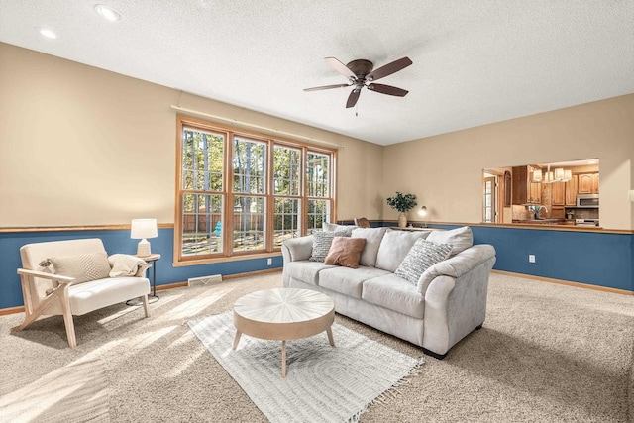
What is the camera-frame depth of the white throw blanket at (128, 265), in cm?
292.2
